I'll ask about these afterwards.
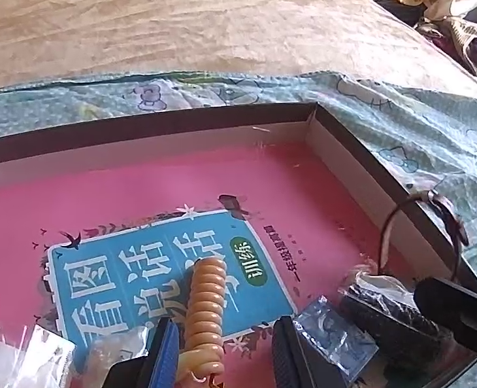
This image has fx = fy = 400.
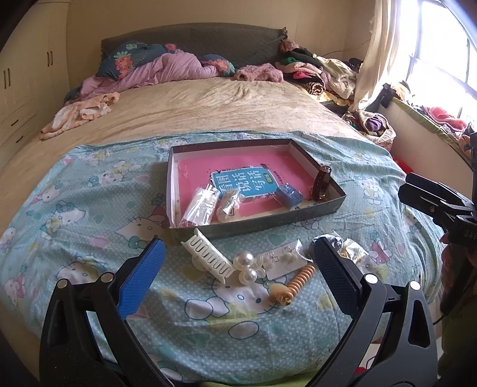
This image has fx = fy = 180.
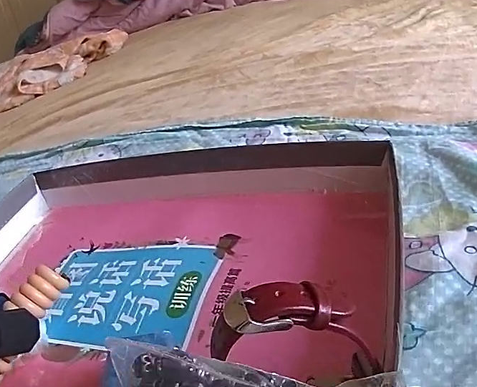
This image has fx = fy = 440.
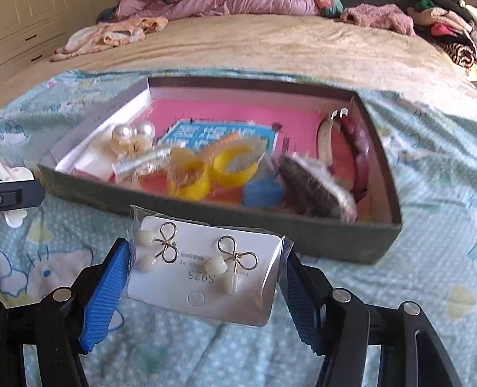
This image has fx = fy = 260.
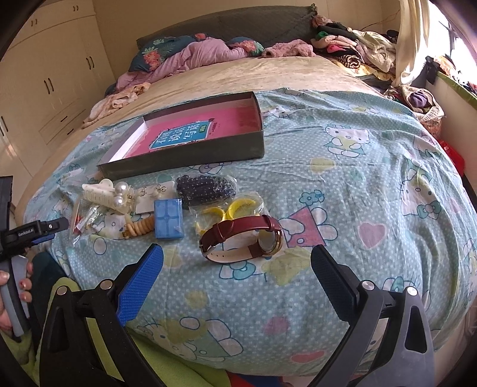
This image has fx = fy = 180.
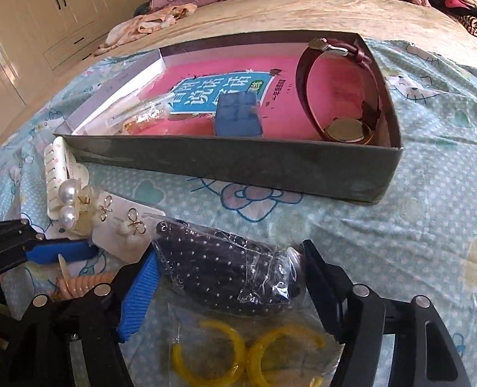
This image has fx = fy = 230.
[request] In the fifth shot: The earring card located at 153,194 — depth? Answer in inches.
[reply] The camera is 9.0 inches from the earring card located at 153,194.
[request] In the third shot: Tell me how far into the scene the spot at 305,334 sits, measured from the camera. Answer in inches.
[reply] The camera is 7.6 inches from the spot at 305,334.
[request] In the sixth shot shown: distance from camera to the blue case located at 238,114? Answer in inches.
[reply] 5.7 inches or so.
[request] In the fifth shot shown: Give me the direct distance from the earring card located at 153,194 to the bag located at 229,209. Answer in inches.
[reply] About 4.2 inches apart.
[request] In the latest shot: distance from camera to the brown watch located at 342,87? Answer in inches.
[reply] That's 7.4 inches.
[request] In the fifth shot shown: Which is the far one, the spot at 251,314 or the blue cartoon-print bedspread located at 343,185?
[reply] I'd go with the blue cartoon-print bedspread located at 343,185.
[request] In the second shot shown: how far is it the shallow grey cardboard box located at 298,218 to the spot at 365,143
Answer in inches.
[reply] My estimate is 19.7 inches.
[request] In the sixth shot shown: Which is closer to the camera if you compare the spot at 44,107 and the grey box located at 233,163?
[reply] The grey box located at 233,163, by the look of it.
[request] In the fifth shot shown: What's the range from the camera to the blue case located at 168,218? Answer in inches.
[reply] The depth is 7.2 inches.
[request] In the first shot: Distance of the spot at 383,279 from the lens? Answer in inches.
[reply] About 7.8 inches.
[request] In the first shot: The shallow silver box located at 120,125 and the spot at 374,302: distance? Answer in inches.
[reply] Roughly 7.5 inches in a straight line.
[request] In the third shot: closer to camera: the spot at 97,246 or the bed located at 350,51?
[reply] The spot at 97,246 is closer to the camera.
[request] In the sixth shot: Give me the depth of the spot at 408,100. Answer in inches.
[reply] 6.3 inches, roughly.
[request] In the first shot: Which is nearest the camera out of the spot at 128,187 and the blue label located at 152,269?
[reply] The blue label located at 152,269 is closest.
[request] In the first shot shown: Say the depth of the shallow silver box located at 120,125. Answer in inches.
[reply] 10.2 inches, roughly.
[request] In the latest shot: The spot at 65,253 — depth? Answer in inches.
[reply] Somewhere near 5.1 inches.
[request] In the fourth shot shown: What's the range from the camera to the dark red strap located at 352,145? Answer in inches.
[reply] About 6.4 inches from the camera.
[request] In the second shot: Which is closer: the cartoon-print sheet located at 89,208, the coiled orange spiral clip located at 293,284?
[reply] The coiled orange spiral clip, it seems.
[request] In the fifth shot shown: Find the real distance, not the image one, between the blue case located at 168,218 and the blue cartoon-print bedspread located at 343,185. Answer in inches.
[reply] Roughly 8.1 inches in a straight line.
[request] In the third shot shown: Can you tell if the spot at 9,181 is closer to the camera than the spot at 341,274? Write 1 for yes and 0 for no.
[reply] 0
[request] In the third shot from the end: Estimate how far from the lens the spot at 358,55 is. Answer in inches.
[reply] It's about 22.1 inches away.
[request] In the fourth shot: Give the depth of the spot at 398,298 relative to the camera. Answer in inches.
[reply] I'd estimate 5.6 inches.
